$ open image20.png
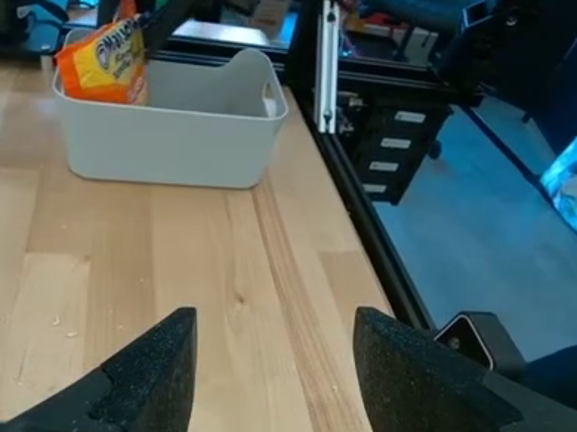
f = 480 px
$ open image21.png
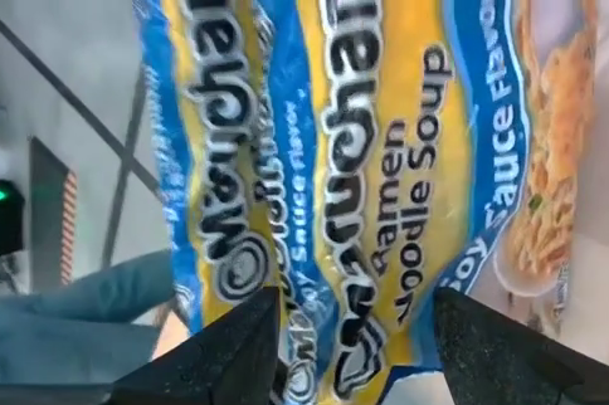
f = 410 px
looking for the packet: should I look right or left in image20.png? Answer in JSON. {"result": "left"}
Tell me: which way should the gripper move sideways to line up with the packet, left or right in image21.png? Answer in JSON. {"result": "left"}
